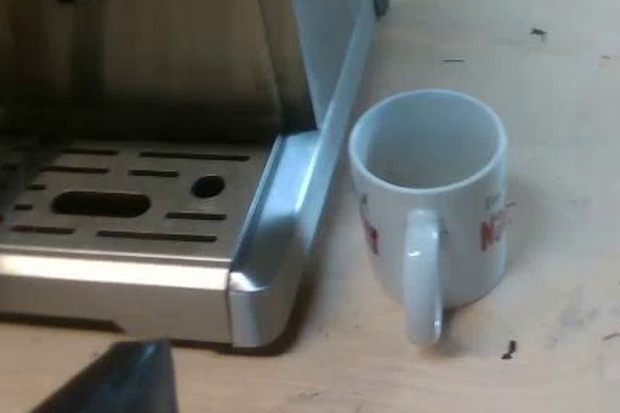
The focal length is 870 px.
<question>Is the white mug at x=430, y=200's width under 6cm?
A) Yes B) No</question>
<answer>B)</answer>
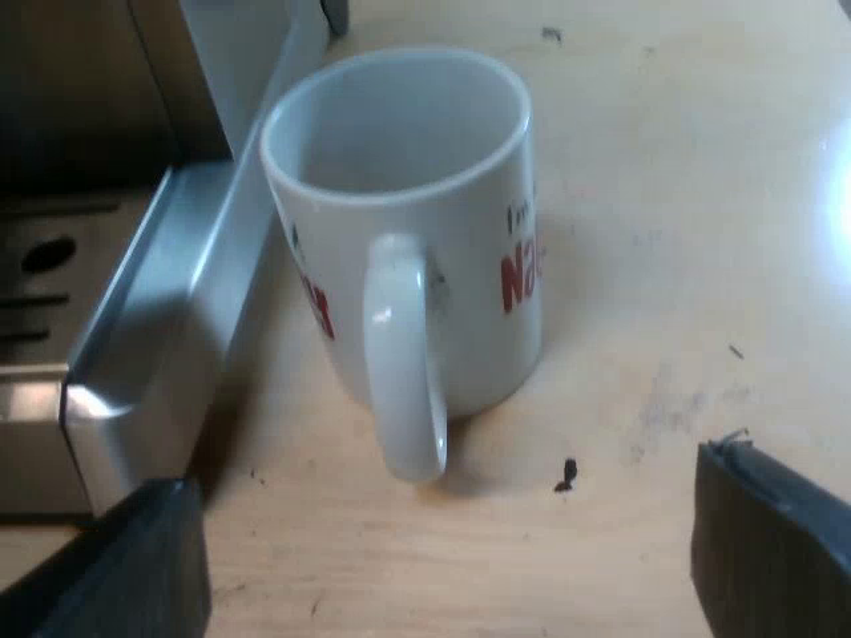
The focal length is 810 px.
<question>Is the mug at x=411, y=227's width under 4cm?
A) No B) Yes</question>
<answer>A)</answer>
